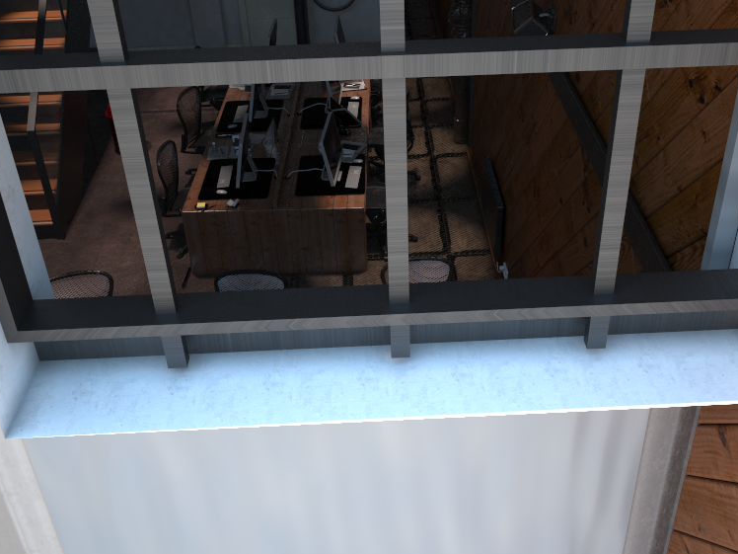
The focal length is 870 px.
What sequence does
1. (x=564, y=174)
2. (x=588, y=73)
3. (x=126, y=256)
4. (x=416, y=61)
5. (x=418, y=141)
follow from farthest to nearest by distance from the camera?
(x=418, y=141) > (x=126, y=256) > (x=564, y=174) > (x=588, y=73) > (x=416, y=61)

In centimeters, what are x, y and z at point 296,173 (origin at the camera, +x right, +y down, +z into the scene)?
(-74, -106, 891)

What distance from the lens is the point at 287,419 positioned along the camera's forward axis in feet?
8.57

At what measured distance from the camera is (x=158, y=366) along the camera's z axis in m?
2.83

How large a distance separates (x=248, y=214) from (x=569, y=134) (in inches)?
151

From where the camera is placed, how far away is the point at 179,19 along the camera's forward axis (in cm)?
1353

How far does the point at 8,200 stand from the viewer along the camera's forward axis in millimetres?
2675

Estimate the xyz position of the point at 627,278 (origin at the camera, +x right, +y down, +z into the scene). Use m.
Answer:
(0.80, 0.01, 2.70)

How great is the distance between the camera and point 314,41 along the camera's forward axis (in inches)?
536

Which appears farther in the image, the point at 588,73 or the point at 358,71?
the point at 588,73

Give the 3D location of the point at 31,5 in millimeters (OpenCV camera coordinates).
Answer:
(-3868, -3109, 10062)

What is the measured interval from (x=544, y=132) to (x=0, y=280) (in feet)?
14.6

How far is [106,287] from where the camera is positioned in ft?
23.3

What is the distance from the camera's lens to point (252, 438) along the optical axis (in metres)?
3.44

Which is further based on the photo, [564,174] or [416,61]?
[564,174]

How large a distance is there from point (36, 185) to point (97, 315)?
7.49 m

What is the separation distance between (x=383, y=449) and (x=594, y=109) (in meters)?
2.38

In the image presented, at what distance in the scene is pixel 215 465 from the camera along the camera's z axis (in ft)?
11.6

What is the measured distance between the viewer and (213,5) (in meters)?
13.3

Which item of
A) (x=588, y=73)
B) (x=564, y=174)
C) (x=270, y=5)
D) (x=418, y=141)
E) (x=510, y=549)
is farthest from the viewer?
(x=270, y=5)

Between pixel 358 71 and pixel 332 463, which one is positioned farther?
pixel 332 463

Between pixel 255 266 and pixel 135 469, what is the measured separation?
526cm

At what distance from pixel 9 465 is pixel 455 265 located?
5791 mm
